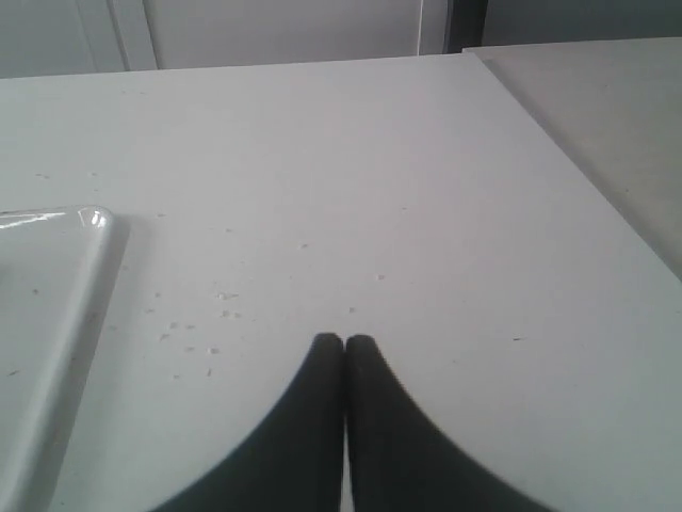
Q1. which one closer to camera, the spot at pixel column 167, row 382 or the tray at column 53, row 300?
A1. spot at pixel column 167, row 382

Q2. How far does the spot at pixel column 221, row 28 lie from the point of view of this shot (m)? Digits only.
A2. 0.923

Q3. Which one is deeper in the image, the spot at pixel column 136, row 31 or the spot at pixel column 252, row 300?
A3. spot at pixel column 136, row 31

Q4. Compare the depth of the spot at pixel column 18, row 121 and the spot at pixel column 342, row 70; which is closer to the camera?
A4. spot at pixel column 18, row 121

